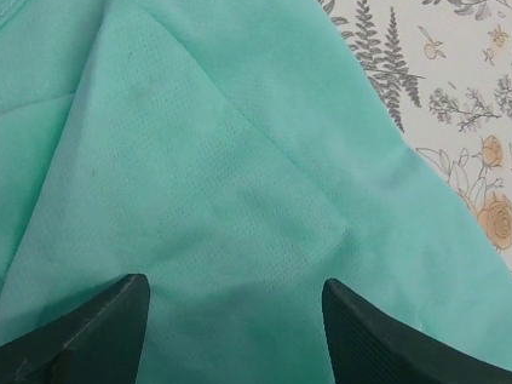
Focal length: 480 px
- If the image were rotated a full 360 degrees, which side would the teal cloth at 132,103 be on, left or right? Answer in JSON.
- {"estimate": "left"}
- If the teal cloth at 132,103 were nudged away from the picture's centre line, which way would it travel, right or left? Answer in JSON.
- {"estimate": "left"}
